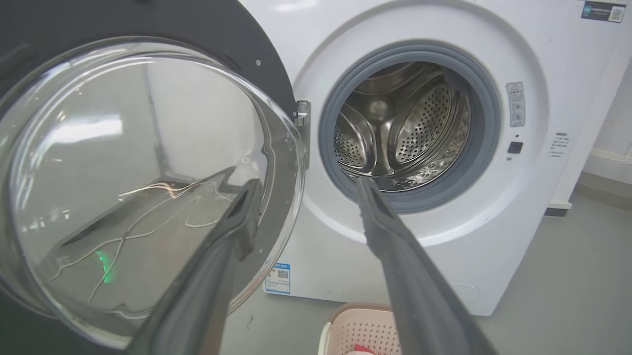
> Which is closer: the spot at [580, 230], the spot at [448, 195]? Use a full sentence.
Of the spot at [580, 230] and the spot at [448, 195], the camera is closer to the spot at [448, 195].
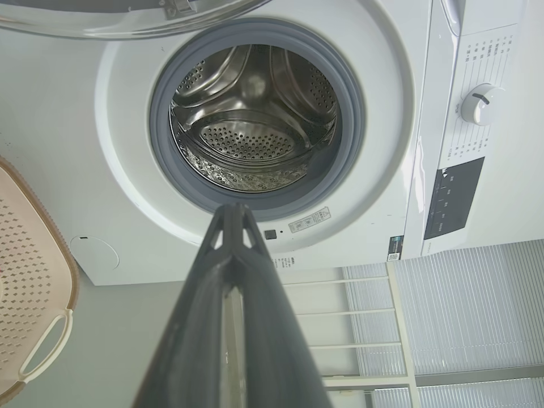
> Which is closer: the spot at [532, 42], the spot at [531, 119]? Use a full sentence.
Of the spot at [532, 42] and the spot at [531, 119], the camera is closer to the spot at [532, 42].
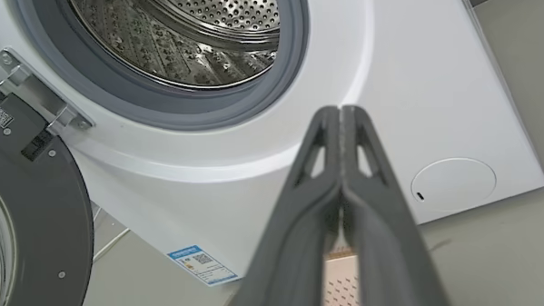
> Which is closer: the spot at [92, 94], the spot at [284, 6]? Use a full sentence.
Of the spot at [92, 94] and the spot at [284, 6], the camera is closer to the spot at [284, 6].
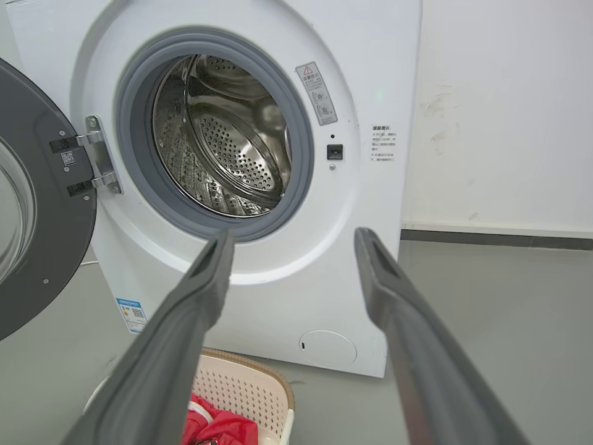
> Which is closer: the spot at [529, 314], the spot at [288, 300]? Use a full sentence.
Of the spot at [529, 314] and the spot at [288, 300], the camera is closer to the spot at [288, 300].
